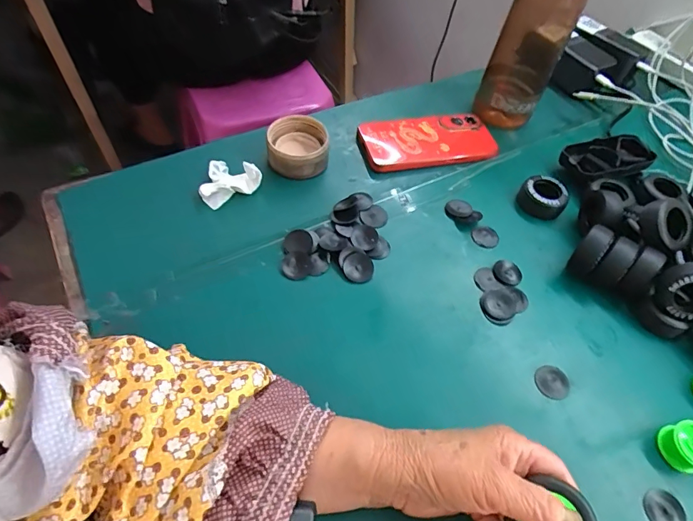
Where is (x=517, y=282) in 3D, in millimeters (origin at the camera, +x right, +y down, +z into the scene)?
(165, 21, 424)

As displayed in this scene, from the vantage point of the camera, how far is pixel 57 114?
1.253m

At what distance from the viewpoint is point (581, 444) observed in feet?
1.121

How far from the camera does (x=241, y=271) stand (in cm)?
40.2

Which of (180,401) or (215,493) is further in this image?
(180,401)

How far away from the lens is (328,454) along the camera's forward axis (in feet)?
0.887

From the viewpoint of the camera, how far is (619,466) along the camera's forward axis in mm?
335

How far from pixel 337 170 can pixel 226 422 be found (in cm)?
31.3

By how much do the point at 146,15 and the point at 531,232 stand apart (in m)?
0.749

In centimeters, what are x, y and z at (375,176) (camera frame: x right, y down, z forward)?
(3.3, -9.4, 49.4)

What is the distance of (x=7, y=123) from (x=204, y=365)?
1.387m

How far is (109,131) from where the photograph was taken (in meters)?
1.336

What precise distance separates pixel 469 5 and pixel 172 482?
3.869 feet

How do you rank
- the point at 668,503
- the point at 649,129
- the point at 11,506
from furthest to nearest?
the point at 649,129 → the point at 668,503 → the point at 11,506

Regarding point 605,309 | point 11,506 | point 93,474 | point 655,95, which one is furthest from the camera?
point 655,95

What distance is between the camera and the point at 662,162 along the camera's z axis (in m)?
0.569

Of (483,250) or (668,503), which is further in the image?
(483,250)

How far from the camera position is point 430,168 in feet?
1.657

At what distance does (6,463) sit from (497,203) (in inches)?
17.97

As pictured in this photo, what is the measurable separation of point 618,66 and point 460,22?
586mm

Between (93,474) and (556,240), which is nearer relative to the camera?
(93,474)

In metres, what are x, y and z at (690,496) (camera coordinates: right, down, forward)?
(0.255, 0.175, 0.327)

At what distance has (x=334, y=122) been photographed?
1.734 ft
